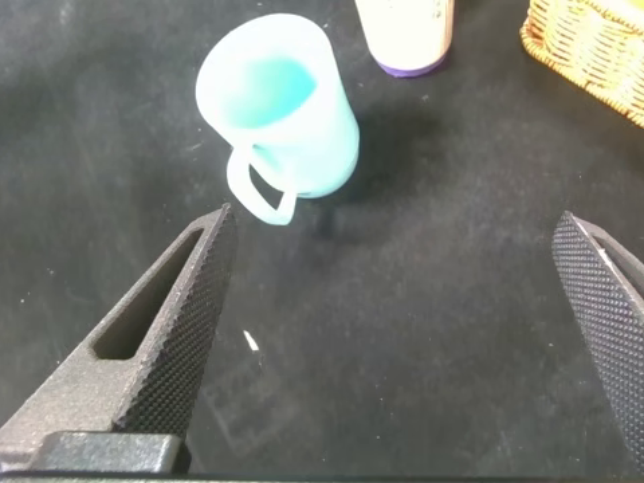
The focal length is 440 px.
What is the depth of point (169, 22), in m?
0.41
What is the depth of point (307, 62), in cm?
24.7
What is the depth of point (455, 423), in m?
0.24
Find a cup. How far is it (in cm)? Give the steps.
Location: (271, 98)
Opposite edges: (243, 25), (312, 195)
Size in pixels = √((312 - 243)² + (195 - 25)²) = 183 px
Real size ≈ 10.7 cm
Depth = focal length · real size / size in pixels = 440 · 10.7 / 183 = 25.7 cm
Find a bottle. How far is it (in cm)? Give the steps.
Location: (405, 24)
Opposite edges: (366, 38), (451, 38)
Size in pixels = 451 - 366 = 85 px
Real size ≈ 6.0 cm
Depth = focal length · real size / size in pixels = 440 · 6.0 / 85 = 31.1 cm
